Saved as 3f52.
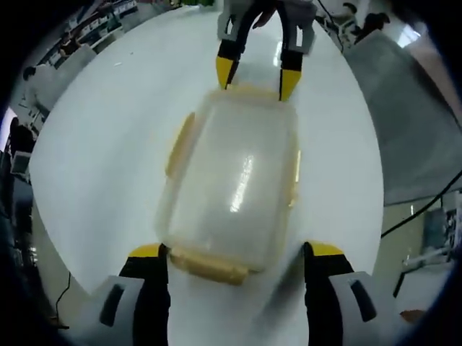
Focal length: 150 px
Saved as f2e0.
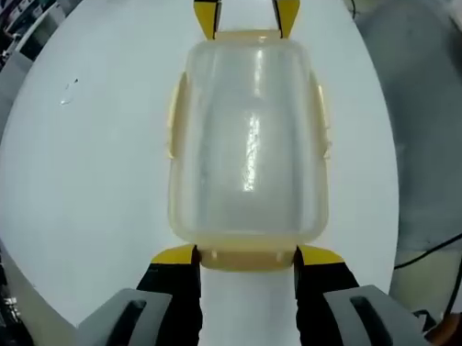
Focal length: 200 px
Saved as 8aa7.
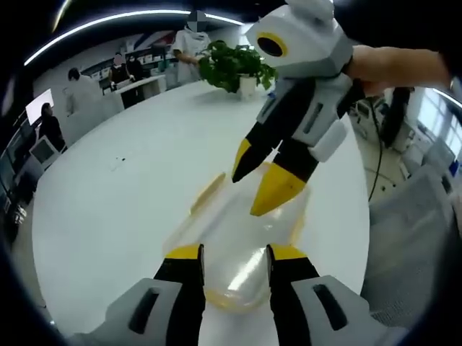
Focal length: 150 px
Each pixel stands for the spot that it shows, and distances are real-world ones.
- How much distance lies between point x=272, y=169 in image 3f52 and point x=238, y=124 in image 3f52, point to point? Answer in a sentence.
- The distance of point x=272, y=169 in image 3f52 from point x=238, y=124 in image 3f52 is about 6.0 centimetres.
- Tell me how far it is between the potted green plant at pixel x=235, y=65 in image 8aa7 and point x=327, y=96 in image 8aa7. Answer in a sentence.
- The distance separating the potted green plant at pixel x=235, y=65 in image 8aa7 and point x=327, y=96 in image 8aa7 is roughly 56.5 centimetres.
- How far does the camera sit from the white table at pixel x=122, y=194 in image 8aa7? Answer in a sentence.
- Seen from the camera, the white table at pixel x=122, y=194 in image 8aa7 lies at a depth of 25.2 centimetres.
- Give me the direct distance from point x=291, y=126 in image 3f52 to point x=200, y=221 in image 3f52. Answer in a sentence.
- The actual distance between point x=291, y=126 in image 3f52 and point x=200, y=221 in image 3f52 is close to 13.6 centimetres.
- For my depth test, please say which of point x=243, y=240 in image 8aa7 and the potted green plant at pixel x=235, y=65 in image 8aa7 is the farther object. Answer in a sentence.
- As for point x=243, y=240 in image 8aa7 and the potted green plant at pixel x=235, y=65 in image 8aa7, the farther away is the potted green plant at pixel x=235, y=65 in image 8aa7.
